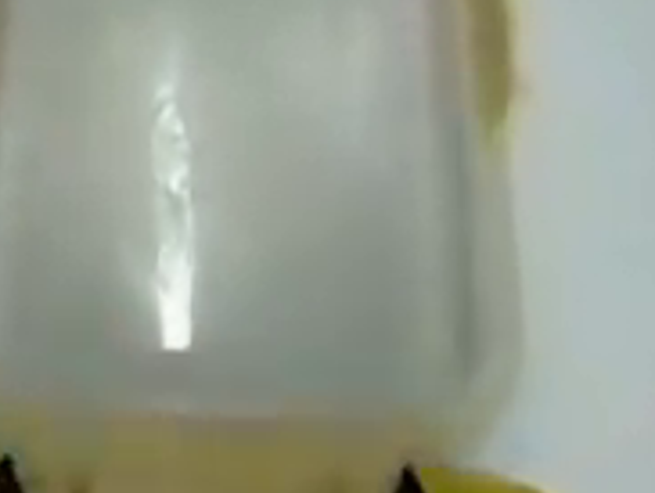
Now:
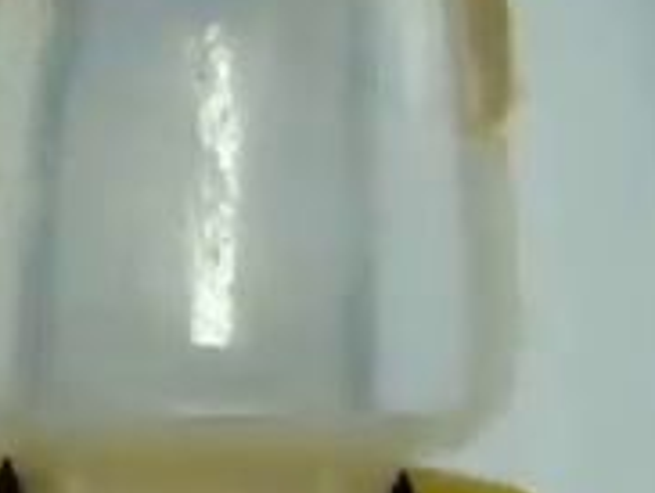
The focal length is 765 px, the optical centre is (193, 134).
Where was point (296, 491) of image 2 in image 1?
moved
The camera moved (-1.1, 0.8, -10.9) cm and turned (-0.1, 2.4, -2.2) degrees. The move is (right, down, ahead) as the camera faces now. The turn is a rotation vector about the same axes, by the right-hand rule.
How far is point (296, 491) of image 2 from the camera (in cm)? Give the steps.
Same point in image 1: it moved, so can't triangulate
Depth by eye ~ 11.2 cm
